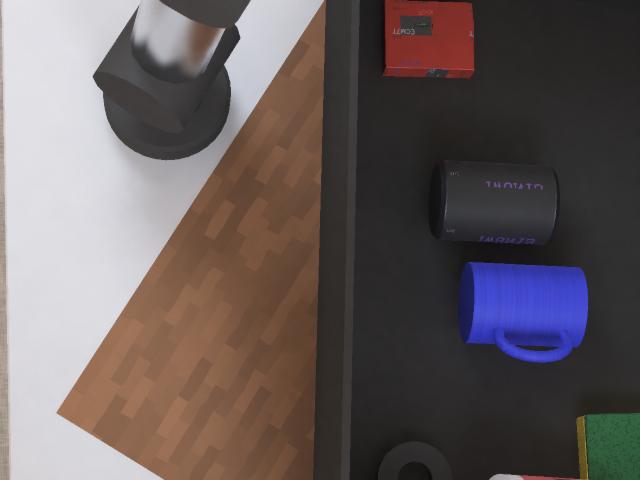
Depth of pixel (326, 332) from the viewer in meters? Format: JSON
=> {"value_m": 1.24}
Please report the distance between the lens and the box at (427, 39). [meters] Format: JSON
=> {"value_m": 1.37}
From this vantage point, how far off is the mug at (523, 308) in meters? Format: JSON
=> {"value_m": 1.27}
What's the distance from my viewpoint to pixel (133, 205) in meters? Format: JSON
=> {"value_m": 1.34}
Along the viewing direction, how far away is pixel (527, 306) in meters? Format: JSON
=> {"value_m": 1.27}
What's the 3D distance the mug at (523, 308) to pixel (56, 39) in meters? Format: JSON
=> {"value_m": 0.51}
